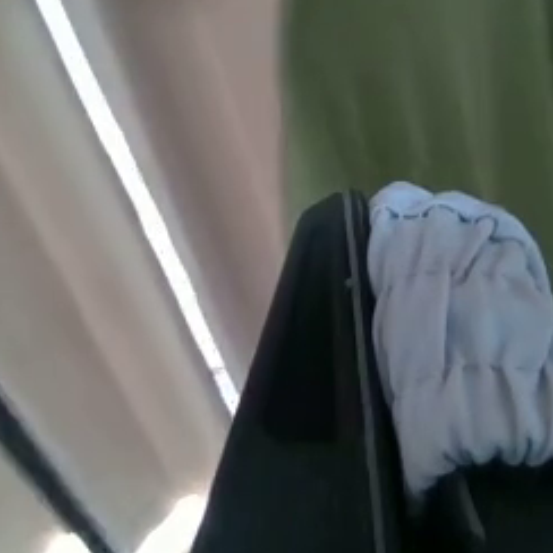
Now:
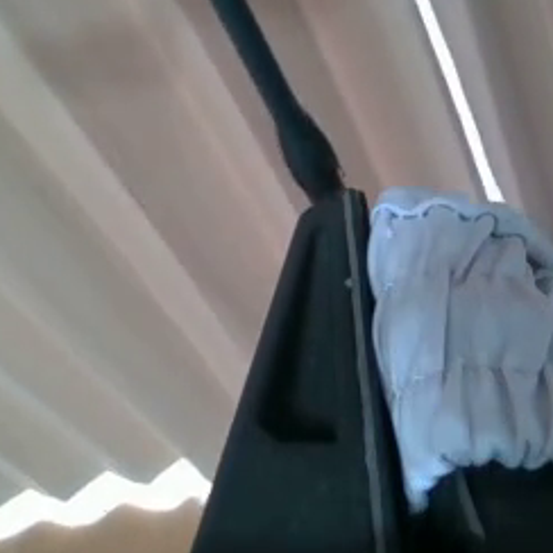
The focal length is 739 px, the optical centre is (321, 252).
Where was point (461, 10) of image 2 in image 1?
[130, 90]
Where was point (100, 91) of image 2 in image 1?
out of view
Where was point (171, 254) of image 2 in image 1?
out of view
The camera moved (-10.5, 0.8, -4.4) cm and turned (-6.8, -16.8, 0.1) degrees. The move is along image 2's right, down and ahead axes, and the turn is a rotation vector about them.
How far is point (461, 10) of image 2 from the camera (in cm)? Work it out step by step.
Same point in image 1: (130, 90)
Lens distortion: small
Without the rotation = (130, 90) rotated by (6.8, 16.8, -0.1) degrees = (348, 2)
Shift in x = 348 - 461 = -113 px
Pixels from centre = 348 - 321 = 27 px
Depth = (focal length * move right - pixels from centre * move ahead) / shift = (739 * (-10.5) - 27 * (-4.4)) / (-113) = (-7759.5 - (-118.8)) / (-113) = -7640.7 / (-113) = 67.6 cm
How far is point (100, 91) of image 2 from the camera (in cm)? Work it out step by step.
Same point in image 1: out of view, so can't triangulate
Depth ≈ 72.4 cm
